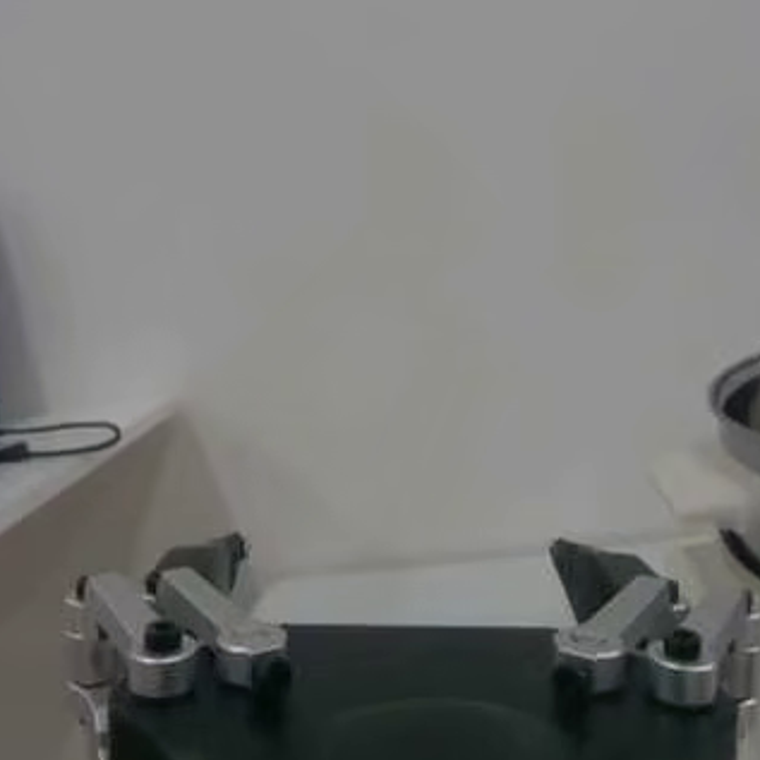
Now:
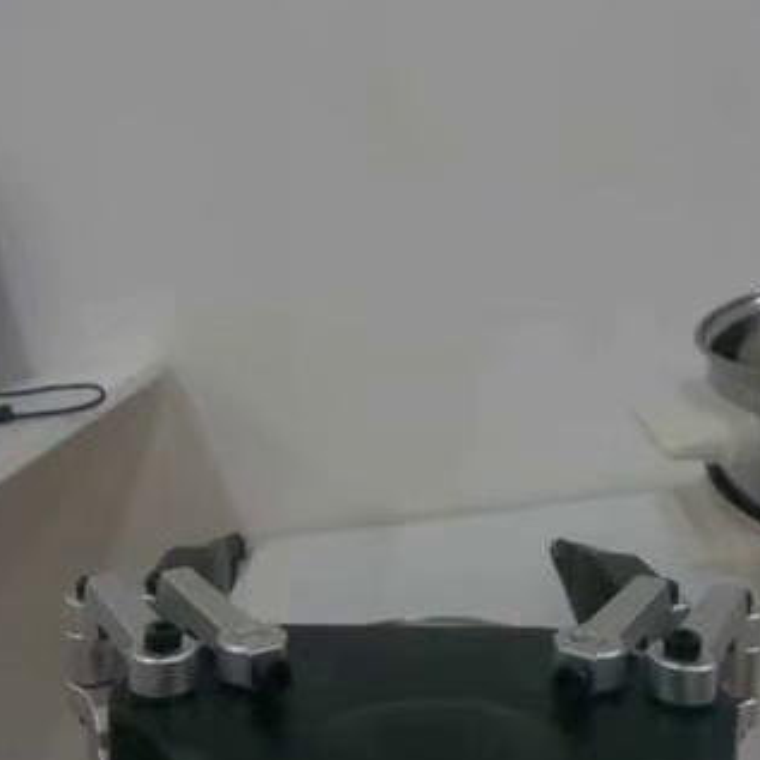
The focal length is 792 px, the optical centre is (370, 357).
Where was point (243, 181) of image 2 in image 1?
[260, 223]
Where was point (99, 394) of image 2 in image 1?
[114, 433]
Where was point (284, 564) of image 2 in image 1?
[292, 605]
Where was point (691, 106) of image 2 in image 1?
[704, 159]
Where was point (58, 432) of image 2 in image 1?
[73, 473]
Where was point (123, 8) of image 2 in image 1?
[147, 53]
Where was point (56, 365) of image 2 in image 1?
[70, 397]
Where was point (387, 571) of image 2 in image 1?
[395, 616]
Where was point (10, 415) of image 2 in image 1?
[26, 454]
